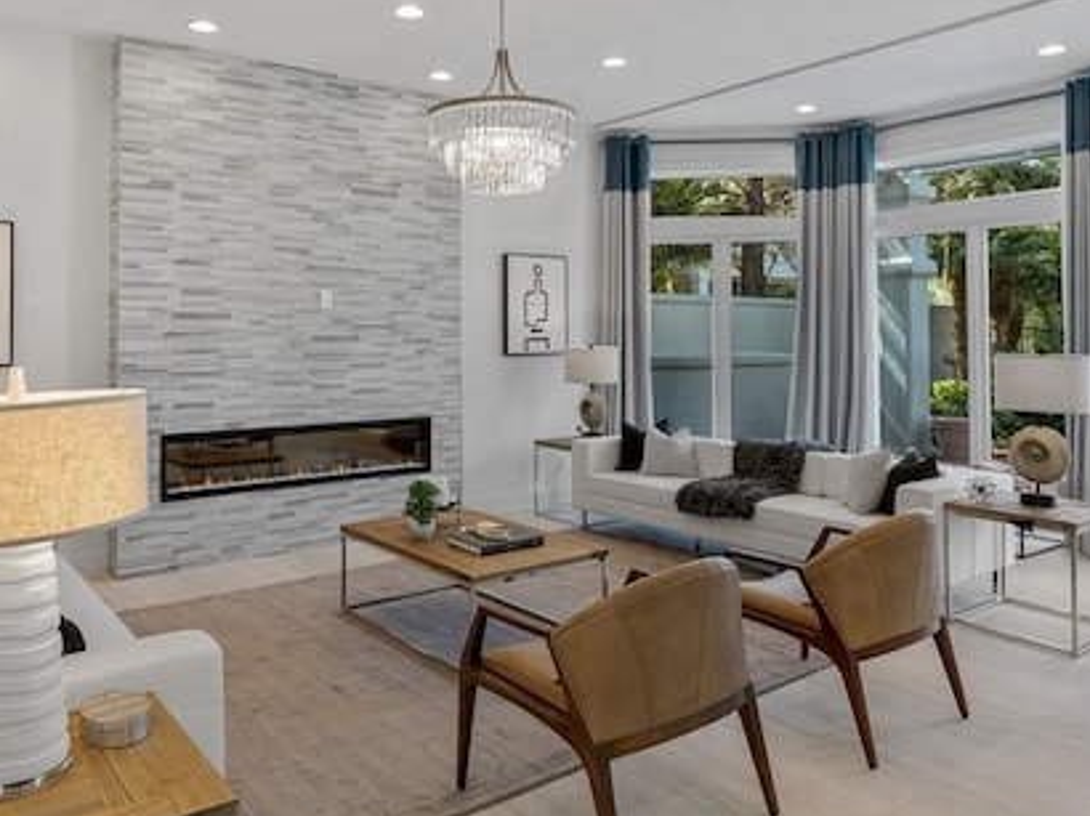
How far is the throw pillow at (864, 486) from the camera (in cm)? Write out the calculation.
Edge pixels: (878, 449), (858, 514)
Real size ≈ 36.7 cm
Size in pixels = √((878 - 858)² + (514 - 449)²) = 68 px
Focal length ≈ 880 px
Distance = focal length · real size / size in pixels = 880 · 36.7 / 68 = 474.9 cm
